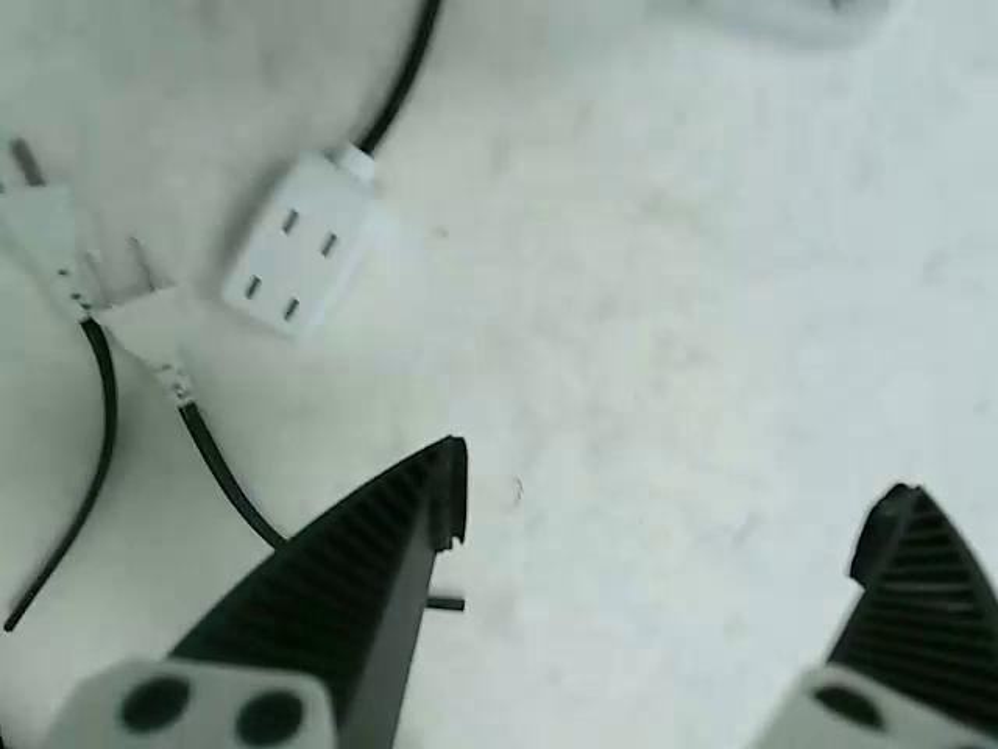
[request] More than 1cm wide: is that true of the white outlet socket?
[reply] yep
[request] How much length does the white outlet socket have, in cm? Leave out the unit.
[reply] 6.2
[request] What's the z-distance of the white outlet socket from the camera, in cm? Leave out the unit.
[reply] 21.9
[request] Camera-to-plugs range, in cm? Leave out the unit.
[reply] 22.3
